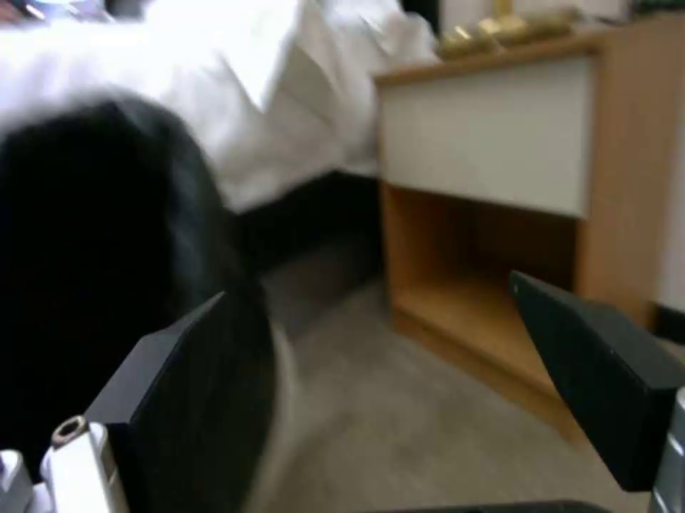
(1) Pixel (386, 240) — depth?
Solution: 76.6 cm.
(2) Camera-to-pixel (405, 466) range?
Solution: 54.0 cm.
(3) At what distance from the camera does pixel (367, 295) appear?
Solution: 97.5 cm.
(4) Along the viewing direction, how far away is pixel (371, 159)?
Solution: 76.5 cm.
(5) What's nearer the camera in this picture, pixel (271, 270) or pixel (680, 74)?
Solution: Pixel (680, 74).
